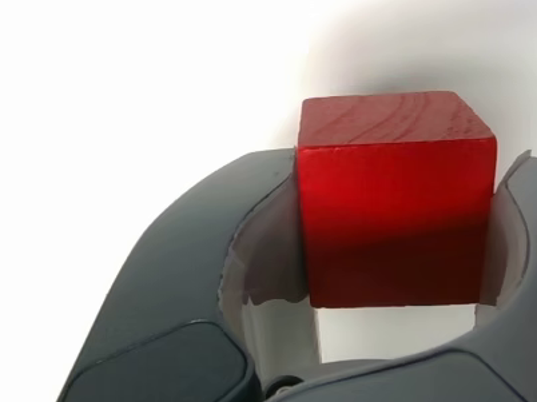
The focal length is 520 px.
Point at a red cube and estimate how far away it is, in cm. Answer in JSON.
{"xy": [396, 168], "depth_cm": 10.1}
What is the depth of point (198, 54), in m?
0.23
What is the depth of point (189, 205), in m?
0.10
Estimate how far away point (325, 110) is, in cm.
12.7
